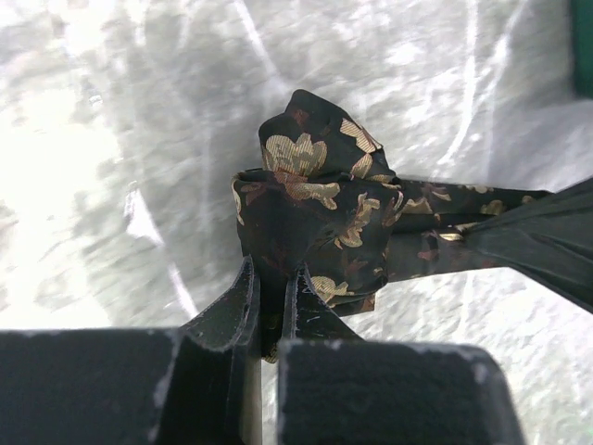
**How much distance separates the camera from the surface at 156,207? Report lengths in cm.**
about 16.1 centimetres

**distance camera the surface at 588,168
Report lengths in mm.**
about 287 millimetres

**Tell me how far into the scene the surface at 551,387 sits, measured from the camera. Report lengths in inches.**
about 13.2 inches

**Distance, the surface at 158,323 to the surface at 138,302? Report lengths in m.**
about 0.014 metres

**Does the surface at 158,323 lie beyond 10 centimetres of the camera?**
yes

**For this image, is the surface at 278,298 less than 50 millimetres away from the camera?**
no

